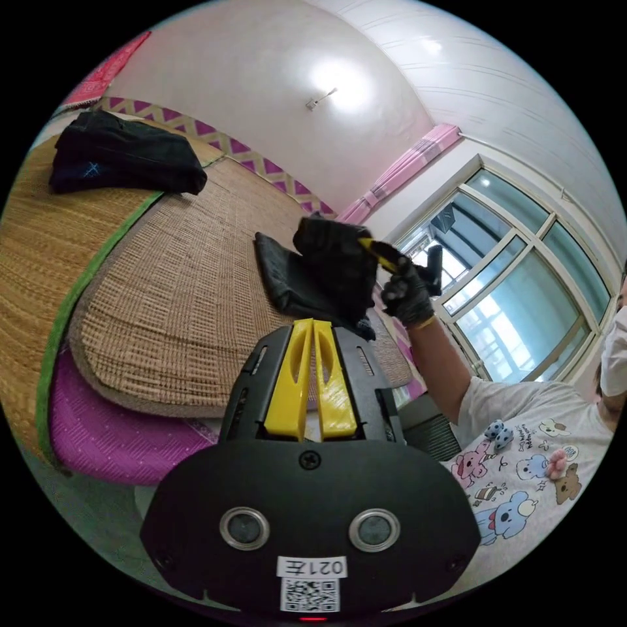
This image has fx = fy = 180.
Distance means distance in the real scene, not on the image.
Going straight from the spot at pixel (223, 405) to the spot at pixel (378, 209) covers 2.44m.
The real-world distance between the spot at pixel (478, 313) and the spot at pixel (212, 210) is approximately 1.99m.
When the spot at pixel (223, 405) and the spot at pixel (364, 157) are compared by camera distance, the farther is the spot at pixel (364, 157).
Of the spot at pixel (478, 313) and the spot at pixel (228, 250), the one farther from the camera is the spot at pixel (478, 313).
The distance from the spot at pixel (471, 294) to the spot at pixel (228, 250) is 1.87m.
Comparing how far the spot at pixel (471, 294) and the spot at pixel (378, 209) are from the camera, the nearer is the spot at pixel (471, 294).
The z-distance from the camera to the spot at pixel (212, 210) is 0.47m.
